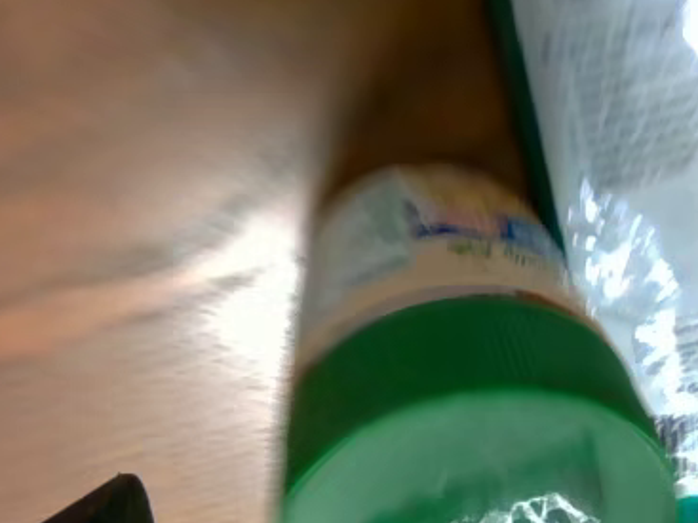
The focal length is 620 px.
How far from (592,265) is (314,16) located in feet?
0.31

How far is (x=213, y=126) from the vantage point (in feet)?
0.52

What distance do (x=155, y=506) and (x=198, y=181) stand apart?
0.13 m

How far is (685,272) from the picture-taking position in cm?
16.3

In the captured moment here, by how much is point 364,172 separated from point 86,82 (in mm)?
70

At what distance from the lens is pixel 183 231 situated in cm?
17.3

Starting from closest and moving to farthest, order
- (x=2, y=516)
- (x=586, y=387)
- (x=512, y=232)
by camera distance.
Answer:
1. (x=586, y=387)
2. (x=512, y=232)
3. (x=2, y=516)

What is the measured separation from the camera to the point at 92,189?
0.17 m

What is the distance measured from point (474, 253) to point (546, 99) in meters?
0.05

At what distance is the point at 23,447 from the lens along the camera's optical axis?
212 mm

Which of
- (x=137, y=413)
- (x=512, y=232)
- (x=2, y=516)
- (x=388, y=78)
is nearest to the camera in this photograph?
(x=512, y=232)

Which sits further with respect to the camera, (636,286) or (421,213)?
(636,286)

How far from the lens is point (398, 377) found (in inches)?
3.78

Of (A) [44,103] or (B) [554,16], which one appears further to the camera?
(A) [44,103]

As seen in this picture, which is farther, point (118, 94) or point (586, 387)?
point (118, 94)

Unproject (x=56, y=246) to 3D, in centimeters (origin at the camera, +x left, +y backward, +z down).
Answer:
(7.9, -17.6, -0.4)

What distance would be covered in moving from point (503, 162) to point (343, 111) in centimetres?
4.4

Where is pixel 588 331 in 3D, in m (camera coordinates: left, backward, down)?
(-0.043, -0.107, 0.013)

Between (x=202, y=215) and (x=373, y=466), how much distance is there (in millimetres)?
98

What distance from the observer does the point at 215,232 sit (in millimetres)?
174

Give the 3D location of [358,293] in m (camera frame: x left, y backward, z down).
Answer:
(-0.002, -0.119, 0.006)

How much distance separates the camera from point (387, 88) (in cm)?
15.4

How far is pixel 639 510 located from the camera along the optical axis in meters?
0.10
